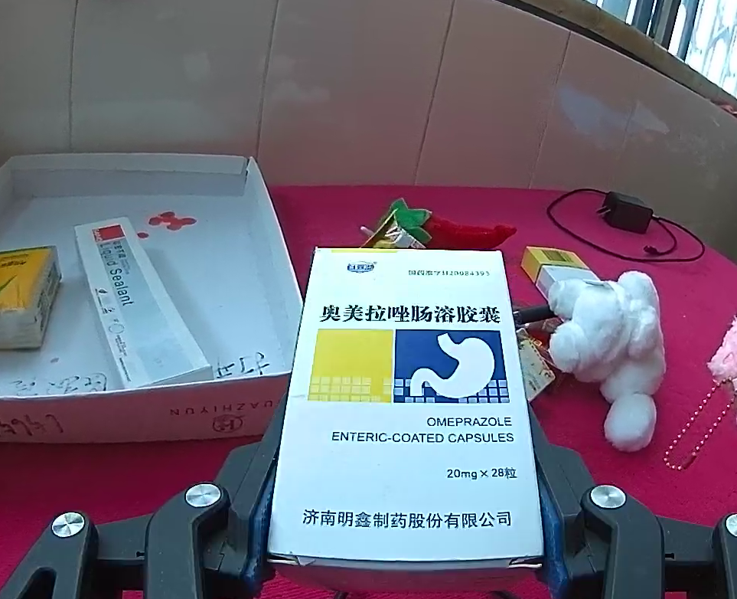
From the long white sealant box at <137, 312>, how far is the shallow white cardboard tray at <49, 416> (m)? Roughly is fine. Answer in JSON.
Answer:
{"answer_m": 0.08}
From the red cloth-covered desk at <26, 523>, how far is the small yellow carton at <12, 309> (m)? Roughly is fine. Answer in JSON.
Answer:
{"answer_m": 0.12}
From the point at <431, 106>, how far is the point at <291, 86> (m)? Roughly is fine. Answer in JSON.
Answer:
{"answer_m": 0.17}
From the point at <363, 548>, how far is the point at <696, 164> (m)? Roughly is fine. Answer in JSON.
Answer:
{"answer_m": 1.10}
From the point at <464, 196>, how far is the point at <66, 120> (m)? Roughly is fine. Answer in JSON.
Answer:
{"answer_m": 0.46}
